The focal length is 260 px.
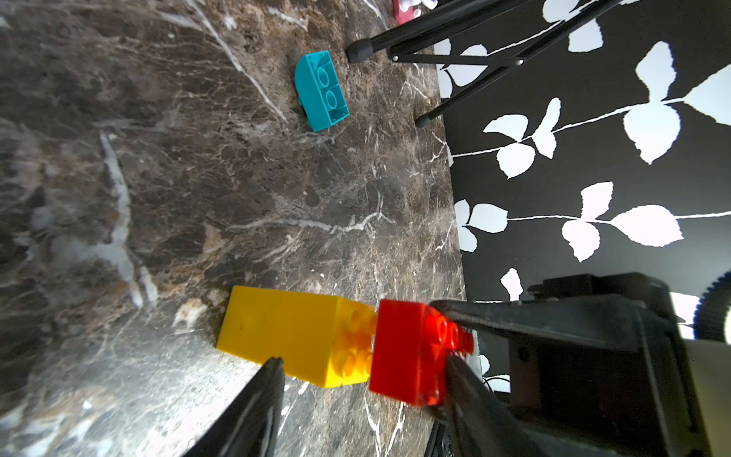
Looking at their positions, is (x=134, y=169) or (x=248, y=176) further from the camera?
(x=248, y=176)

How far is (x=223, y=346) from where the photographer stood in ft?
0.436

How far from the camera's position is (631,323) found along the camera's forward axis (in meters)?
0.105

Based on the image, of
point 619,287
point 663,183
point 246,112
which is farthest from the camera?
point 663,183

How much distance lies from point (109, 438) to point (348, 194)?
206mm

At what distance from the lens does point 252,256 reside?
160mm

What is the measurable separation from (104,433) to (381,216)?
0.259 meters

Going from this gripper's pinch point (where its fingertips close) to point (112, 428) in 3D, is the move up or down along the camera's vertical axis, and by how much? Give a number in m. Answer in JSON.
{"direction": "down", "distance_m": 0.027}

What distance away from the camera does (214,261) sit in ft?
0.460

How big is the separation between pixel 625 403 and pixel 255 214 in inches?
7.79

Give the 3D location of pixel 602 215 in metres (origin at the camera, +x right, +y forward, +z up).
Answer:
(0.541, 0.569, 0.013)

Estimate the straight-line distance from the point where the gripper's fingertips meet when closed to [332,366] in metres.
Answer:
0.011

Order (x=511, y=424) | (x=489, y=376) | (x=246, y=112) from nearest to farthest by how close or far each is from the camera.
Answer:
(x=511, y=424)
(x=246, y=112)
(x=489, y=376)

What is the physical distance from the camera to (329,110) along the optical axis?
209 mm

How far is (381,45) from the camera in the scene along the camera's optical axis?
0.262 meters

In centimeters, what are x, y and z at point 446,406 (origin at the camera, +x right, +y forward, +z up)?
(3.2, 9.3, -6.3)

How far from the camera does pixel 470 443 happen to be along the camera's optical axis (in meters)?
0.076

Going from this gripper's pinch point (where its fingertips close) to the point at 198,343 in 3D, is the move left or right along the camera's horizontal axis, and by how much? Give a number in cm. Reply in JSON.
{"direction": "left", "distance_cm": 8.2}

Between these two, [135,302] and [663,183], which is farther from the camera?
[663,183]

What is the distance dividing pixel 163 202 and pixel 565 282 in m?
0.224

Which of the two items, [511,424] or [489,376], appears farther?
[489,376]

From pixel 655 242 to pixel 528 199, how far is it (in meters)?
0.243

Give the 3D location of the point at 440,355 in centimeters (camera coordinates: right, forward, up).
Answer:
(3.0, 9.3, -4.5)

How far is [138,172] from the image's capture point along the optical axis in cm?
11.5

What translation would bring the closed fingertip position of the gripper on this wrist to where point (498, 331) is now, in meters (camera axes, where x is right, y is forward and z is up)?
(0.065, 0.023, 0.003)

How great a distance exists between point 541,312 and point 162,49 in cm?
21.0

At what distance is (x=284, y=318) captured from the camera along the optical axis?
11.7 cm
